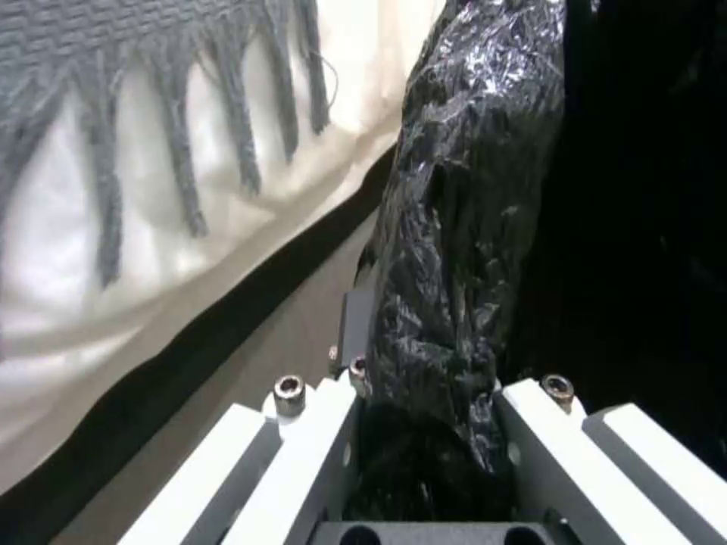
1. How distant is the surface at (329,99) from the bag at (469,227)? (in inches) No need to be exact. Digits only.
12
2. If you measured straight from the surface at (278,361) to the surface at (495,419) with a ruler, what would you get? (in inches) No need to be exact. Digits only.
17
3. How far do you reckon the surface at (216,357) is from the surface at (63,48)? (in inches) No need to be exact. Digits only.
9
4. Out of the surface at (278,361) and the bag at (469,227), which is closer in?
bag at (469,227)
